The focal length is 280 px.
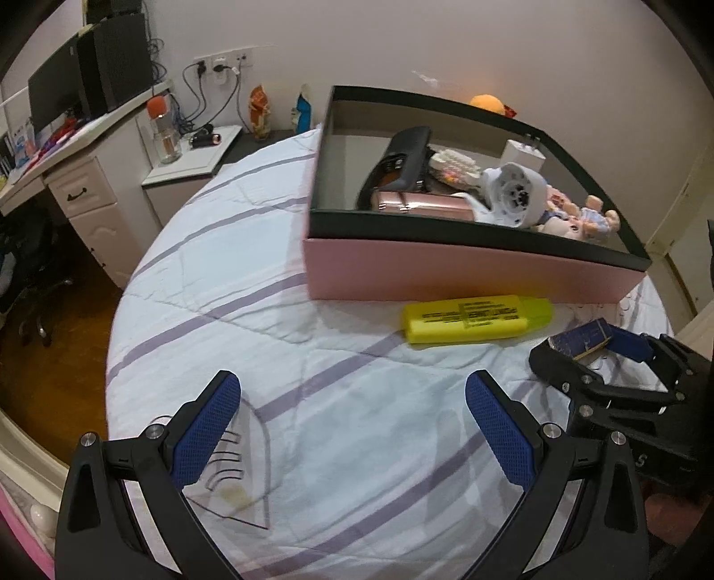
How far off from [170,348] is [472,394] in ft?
0.495

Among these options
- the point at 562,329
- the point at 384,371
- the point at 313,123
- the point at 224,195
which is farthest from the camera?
the point at 313,123

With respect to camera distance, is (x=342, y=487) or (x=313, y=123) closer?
(x=342, y=487)

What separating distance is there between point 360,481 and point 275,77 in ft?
3.850

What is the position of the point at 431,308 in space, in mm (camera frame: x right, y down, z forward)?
(42, 8, 140)

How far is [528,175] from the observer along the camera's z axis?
153 mm

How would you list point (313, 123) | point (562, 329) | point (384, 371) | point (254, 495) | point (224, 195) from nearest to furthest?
point (254, 495) → point (384, 371) → point (562, 329) → point (224, 195) → point (313, 123)

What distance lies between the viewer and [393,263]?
0.128 meters

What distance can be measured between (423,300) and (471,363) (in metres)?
0.045

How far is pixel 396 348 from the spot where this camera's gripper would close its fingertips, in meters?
0.025

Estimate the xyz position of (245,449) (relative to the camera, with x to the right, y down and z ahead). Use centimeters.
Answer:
(-4.7, 6.9, 10.1)

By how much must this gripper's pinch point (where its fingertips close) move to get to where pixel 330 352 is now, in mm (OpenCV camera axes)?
(-9, -6, 2)

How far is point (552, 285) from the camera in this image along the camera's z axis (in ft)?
0.466

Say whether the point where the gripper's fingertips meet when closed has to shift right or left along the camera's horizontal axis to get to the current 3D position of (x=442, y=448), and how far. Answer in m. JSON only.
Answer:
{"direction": "right", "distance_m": 0.043}

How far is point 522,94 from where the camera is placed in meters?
0.793

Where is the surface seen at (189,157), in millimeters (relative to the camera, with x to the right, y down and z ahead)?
(-574, -486, 768)

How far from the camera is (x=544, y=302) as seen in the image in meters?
0.148

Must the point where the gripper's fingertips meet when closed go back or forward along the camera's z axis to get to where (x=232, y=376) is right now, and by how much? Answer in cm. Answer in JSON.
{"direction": "back", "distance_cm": 2.7}

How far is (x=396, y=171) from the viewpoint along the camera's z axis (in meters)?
0.184

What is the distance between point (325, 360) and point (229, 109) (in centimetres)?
117.8

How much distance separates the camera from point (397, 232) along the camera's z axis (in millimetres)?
115

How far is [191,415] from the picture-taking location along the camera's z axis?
0.074 m

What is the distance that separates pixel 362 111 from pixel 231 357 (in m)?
0.279

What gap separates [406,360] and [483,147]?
0.300 meters

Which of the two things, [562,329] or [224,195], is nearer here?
[562,329]

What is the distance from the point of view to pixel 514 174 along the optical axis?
163 mm

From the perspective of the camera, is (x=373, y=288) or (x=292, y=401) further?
(x=373, y=288)
